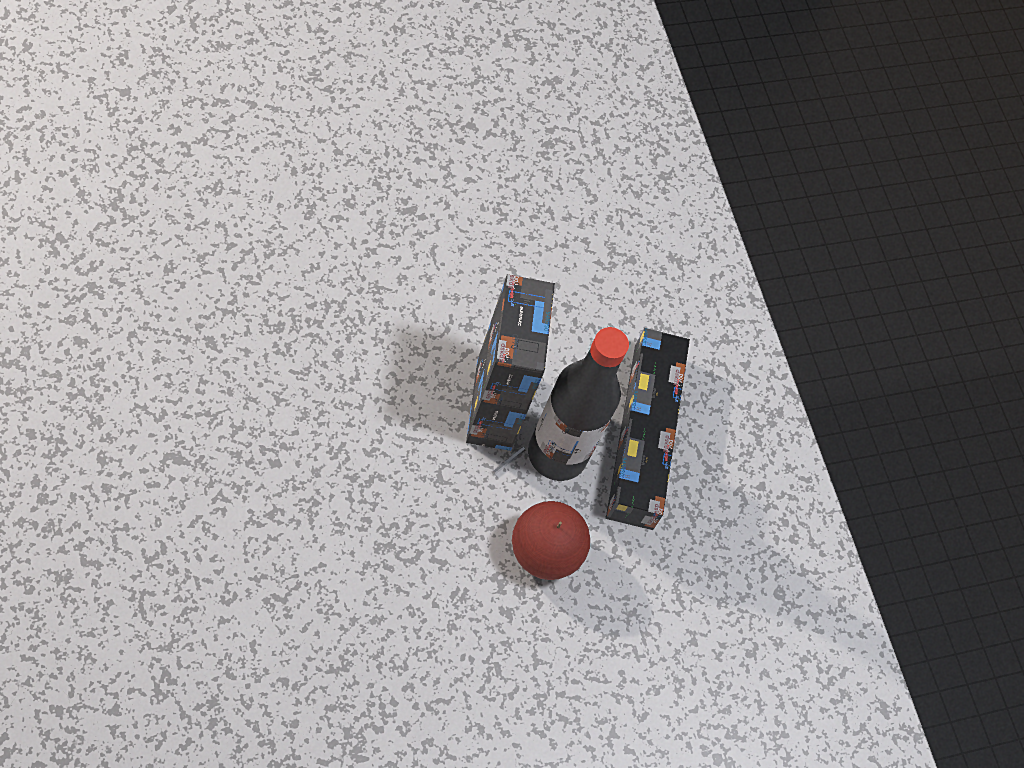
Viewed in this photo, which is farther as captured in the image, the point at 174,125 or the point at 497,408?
the point at 174,125

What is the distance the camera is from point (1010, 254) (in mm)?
2916

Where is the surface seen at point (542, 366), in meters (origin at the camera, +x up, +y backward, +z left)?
(0.015, -1.490, -0.027)

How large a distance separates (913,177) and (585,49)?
124.3 centimetres

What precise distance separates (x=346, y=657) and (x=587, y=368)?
339 mm

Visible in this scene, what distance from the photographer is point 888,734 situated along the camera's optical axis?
1579 mm

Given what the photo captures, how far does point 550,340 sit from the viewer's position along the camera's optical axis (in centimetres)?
170.3

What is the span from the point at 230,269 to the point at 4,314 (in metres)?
0.219

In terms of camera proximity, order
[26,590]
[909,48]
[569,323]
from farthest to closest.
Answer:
[909,48] → [569,323] → [26,590]

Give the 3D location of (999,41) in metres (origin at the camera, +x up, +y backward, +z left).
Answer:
(0.633, -3.130, -0.901)

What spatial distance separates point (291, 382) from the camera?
163.2 cm

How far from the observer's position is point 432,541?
1.585 m

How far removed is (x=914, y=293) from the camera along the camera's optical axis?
284.4 cm

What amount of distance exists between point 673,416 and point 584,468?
0.328ft

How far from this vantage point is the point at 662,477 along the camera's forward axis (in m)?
1.611

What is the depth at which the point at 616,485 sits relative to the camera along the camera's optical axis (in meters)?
1.608

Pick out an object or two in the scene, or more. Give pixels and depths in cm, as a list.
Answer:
- box (510, 362): 148.6 cm

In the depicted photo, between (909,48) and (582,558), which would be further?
(909,48)
